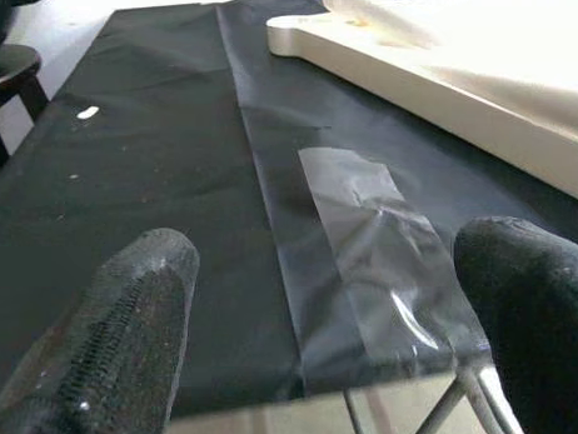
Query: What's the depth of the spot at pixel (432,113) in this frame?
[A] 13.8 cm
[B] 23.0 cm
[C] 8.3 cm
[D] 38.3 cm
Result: [D]
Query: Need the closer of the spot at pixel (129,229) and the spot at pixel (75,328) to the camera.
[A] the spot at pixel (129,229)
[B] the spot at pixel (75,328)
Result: [B]
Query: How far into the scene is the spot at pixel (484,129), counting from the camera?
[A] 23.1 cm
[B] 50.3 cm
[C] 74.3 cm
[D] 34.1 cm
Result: [D]
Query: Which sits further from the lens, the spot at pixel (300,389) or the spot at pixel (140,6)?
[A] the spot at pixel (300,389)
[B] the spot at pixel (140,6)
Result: [B]
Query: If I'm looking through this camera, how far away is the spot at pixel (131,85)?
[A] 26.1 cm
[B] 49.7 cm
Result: [B]
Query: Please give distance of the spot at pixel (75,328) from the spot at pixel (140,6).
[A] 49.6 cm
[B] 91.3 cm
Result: [B]
